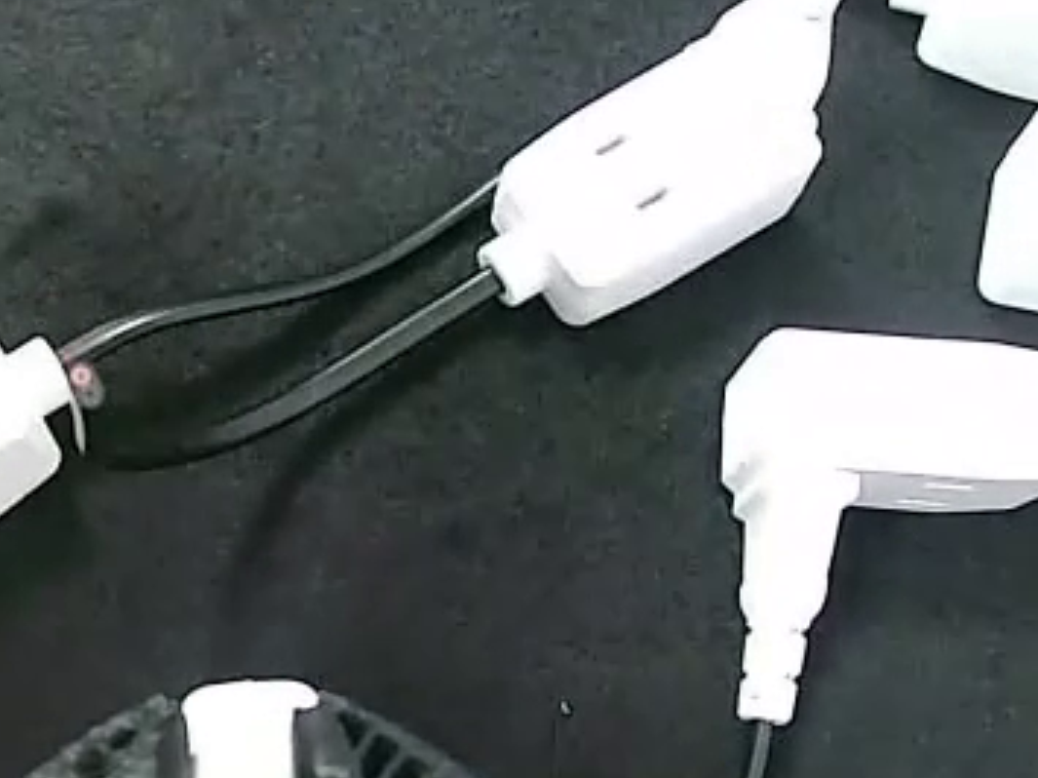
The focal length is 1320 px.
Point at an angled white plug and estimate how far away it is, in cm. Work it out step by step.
Location: (697, 153)
Endpoints: (653, 72), (776, 220)
Size in pixels = √((776 - 653)² + (220 - 72)²) = 192 px
Actual size ≈ 3.2 cm
Distance from the camera = focal length · actual size / size in pixels = 1320 · 3.2 / 192 = 22.0 cm
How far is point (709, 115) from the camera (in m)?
0.21
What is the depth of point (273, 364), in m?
0.23
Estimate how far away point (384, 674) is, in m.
0.21
